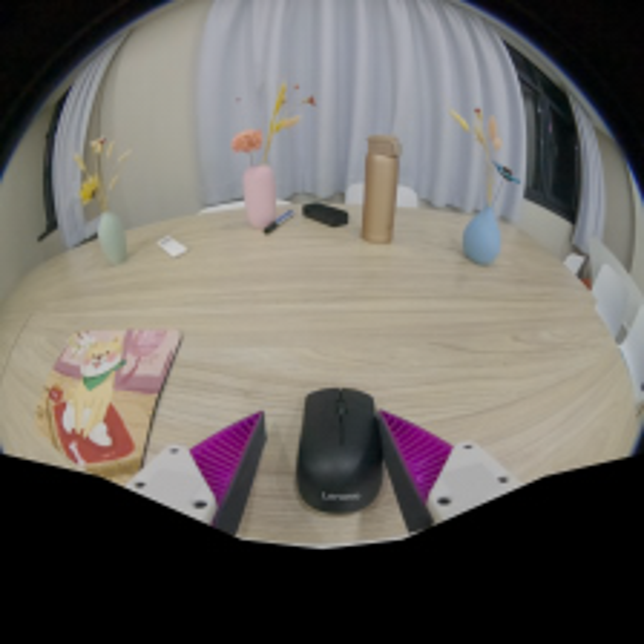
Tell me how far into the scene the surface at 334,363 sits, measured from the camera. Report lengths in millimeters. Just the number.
248

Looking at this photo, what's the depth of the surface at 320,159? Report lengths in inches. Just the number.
34.3

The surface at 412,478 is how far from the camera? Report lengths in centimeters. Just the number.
8.3

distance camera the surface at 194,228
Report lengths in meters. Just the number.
0.577

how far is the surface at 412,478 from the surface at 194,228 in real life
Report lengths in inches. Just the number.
27.4

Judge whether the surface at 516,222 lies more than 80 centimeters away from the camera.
Yes.

